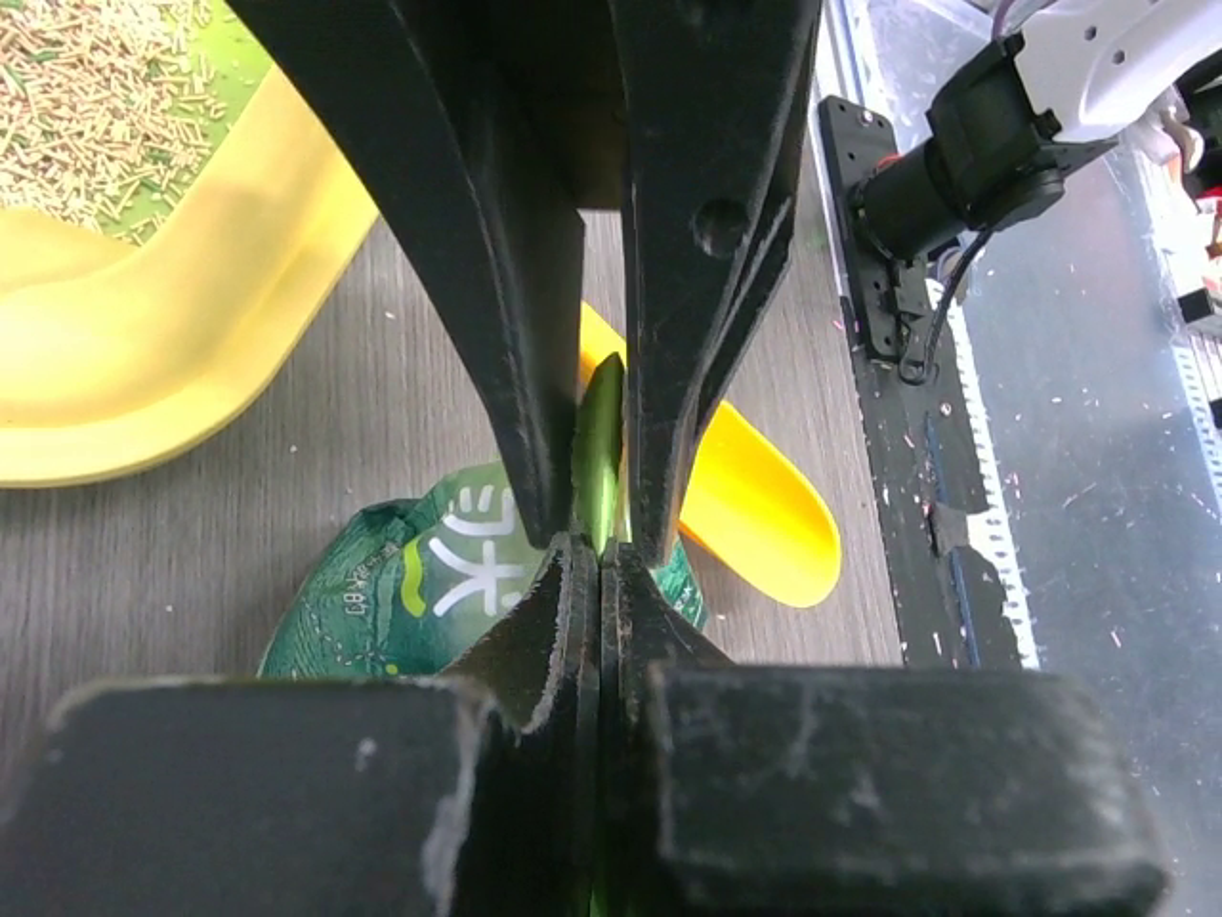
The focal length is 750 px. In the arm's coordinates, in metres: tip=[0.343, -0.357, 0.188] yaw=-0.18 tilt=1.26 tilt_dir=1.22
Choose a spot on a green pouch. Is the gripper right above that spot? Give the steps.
Green pouch: pixel (422, 574)
Where the gripper would land: (395, 638)
Error right in the picture ≈ -0.023 m (measured in the arm's xy plane; from this camera angle, the point appears right of the landing spot)
Error up in the picture ≈ 0.002 m
Picture right, in the arm's axes = (cos(yaw), sin(yaw)) = (cos(-0.18), sin(-0.18)) = (0.984, -0.179)
Picture up, in the arm's axes = (-sin(yaw), cos(yaw)) = (0.179, 0.984)
Move = error right * picture right + error up * picture up = -0.023 * (0.984, -0.179) + 0.002 * (0.179, 0.984) = (-0.022, 0.006) m
Target = tip + move = (0.343, -0.357) + (-0.022, 0.006) = (0.321, -0.351) m
Length of the move = sqrt((-0.022)^2 + 0.006^2) = 0.023 m
Lined up (within 0.02 m)? 0.023 >= 0.02, so no
